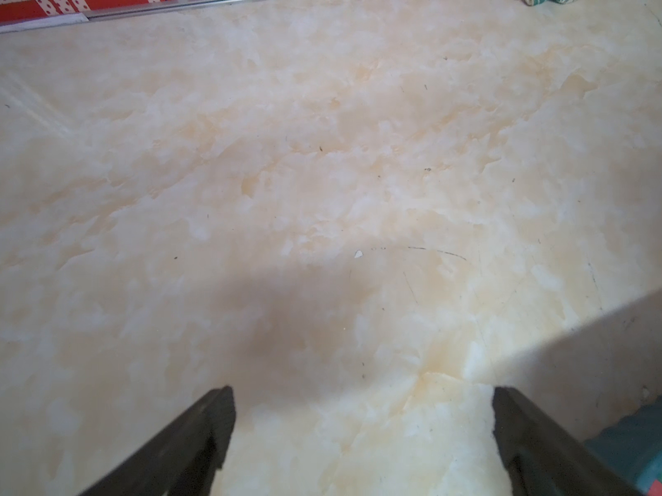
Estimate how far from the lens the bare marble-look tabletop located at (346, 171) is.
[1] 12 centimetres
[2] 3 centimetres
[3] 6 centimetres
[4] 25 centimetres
4

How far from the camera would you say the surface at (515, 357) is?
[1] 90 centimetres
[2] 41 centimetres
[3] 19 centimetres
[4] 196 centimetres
3

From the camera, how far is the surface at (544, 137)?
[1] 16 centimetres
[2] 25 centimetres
2

